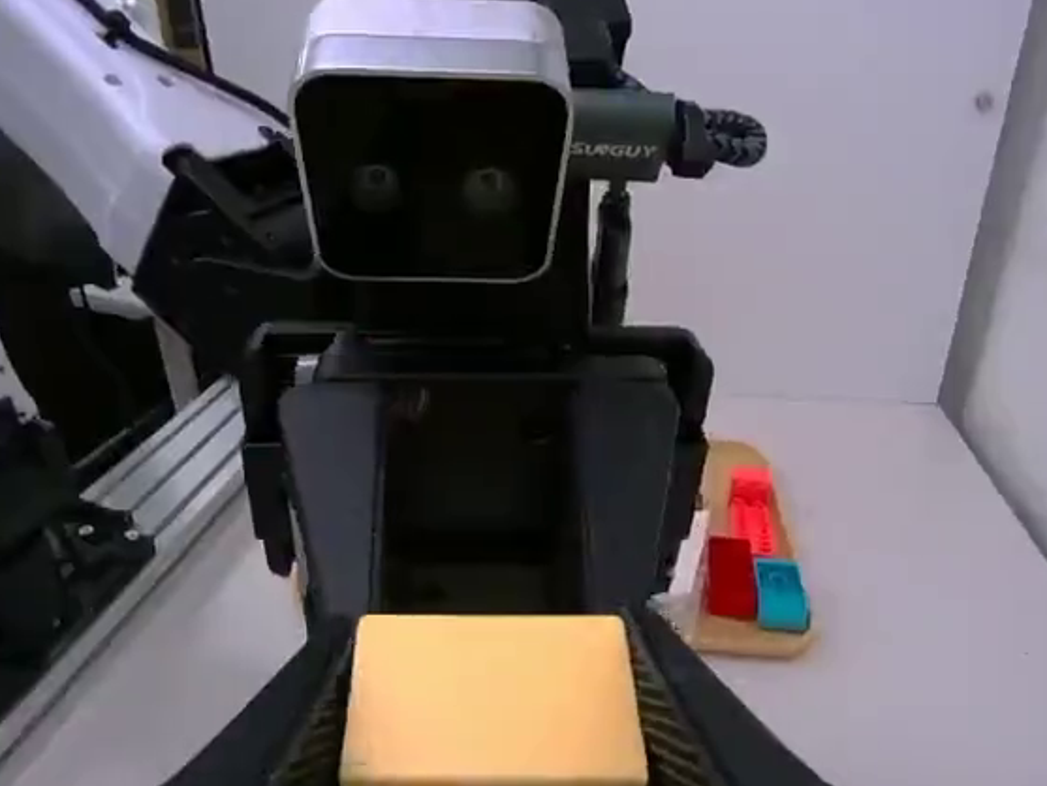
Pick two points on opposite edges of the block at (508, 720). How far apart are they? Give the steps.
Actual span ~ 3.1 cm
Opposite edges: (346, 720), (638, 720)
Span in pixels = 638 - 346 = 292 px
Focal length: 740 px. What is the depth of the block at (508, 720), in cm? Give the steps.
Distance from the camera = focal length * actual span / span in pixels = 740 * 3.1 / 292 = 7.9 cm
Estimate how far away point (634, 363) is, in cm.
15.5
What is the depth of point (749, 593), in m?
0.511
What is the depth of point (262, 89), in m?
0.771
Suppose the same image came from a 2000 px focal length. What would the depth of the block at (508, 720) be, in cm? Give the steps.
Distance from the camera = focal length * actual span / span in pixels = 2000 * 3.1 / 292 = 21.2 cm
